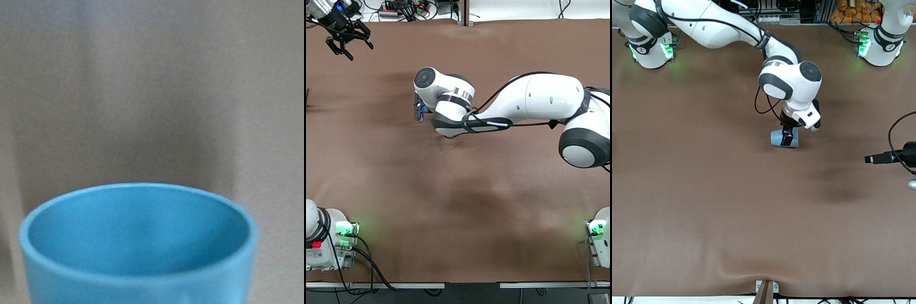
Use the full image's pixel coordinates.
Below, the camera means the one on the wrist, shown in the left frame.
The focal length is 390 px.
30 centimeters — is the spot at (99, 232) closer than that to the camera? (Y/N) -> Y.
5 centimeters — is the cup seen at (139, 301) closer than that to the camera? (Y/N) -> N.
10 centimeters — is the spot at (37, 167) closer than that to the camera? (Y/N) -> N.
